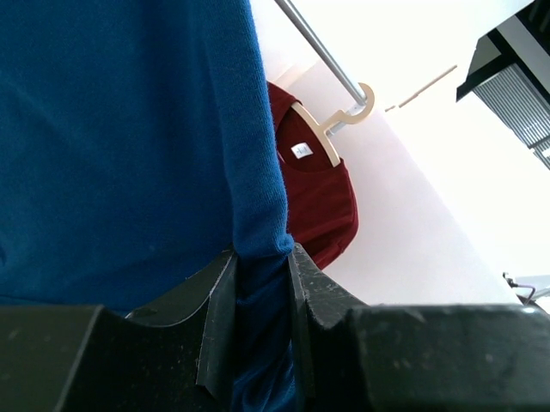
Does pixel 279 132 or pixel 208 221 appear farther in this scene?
pixel 279 132

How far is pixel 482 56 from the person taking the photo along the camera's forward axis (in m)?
3.450

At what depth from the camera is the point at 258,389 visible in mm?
127

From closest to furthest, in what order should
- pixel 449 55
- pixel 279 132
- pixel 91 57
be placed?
pixel 91 57 < pixel 279 132 < pixel 449 55

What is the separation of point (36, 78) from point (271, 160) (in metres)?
0.119

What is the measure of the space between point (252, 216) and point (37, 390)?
0.090m

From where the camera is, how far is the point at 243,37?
0.109 metres

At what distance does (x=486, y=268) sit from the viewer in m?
0.673

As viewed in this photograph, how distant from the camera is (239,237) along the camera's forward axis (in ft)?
0.392

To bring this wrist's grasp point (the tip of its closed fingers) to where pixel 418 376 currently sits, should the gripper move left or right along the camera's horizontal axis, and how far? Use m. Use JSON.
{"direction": "right", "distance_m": 0.018}

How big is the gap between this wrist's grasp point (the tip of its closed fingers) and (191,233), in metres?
0.035

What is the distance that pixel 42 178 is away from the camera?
160 millimetres

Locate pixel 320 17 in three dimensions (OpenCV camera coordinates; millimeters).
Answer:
(96, -435, 749)

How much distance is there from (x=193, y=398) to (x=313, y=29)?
1.292ft

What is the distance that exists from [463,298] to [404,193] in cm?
25.1

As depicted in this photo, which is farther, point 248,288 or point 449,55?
point 449,55

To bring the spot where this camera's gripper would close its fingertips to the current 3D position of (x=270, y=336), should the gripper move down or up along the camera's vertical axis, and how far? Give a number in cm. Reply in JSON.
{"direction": "down", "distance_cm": 3.0}

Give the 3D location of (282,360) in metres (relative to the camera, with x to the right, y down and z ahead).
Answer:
(0.002, 0.056, 0.125)

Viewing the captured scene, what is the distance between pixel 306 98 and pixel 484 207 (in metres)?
1.132

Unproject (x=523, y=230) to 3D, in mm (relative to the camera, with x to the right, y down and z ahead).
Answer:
(1106, 88, 1493)

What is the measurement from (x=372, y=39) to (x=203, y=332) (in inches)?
41.03

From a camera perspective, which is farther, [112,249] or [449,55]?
[449,55]

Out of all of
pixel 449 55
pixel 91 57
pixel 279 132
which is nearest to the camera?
pixel 91 57

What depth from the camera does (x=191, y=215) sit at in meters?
0.154

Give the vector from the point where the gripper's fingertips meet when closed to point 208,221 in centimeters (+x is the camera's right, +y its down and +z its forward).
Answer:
(-2.5, -1.1, 0.2)

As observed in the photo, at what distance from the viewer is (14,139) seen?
0.157 meters

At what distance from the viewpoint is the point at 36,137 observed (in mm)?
156
